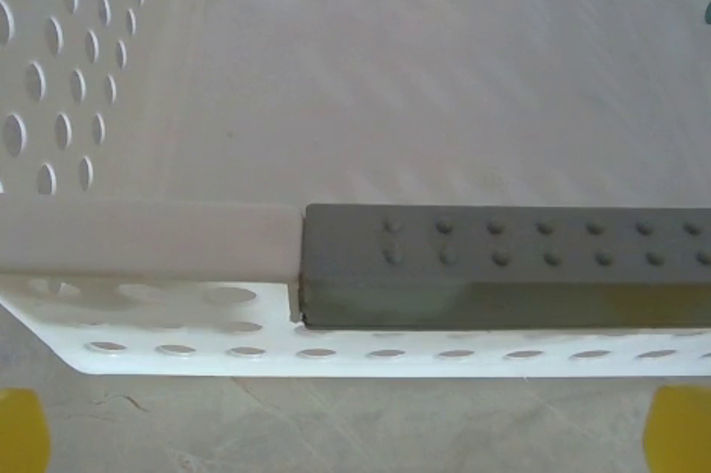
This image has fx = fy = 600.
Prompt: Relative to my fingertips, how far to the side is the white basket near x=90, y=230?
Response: Left 31 mm

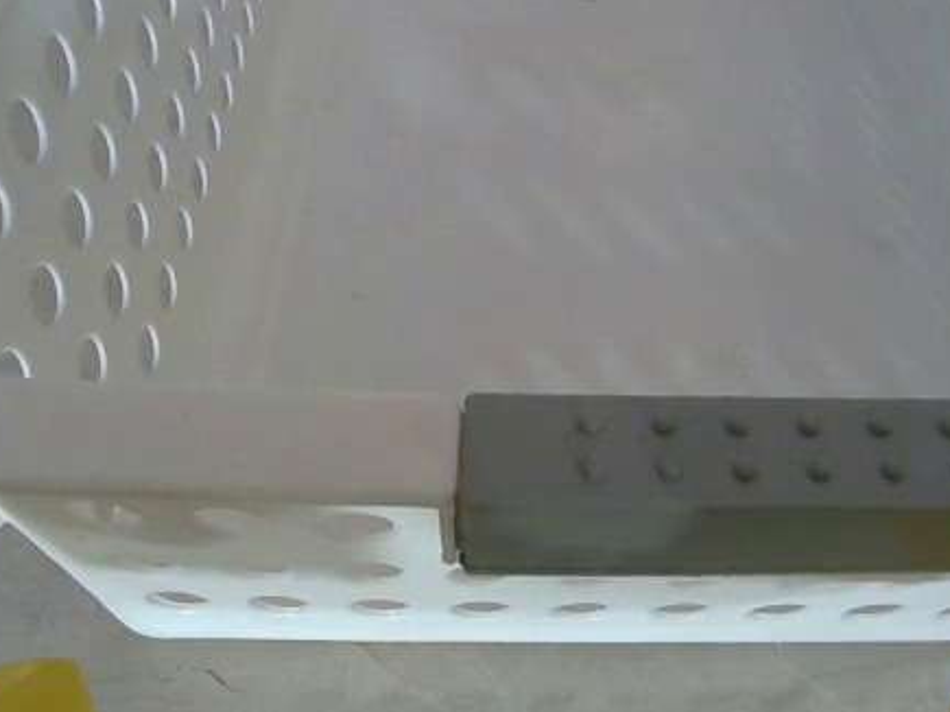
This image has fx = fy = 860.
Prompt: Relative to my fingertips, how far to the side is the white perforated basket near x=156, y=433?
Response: Left 31 mm

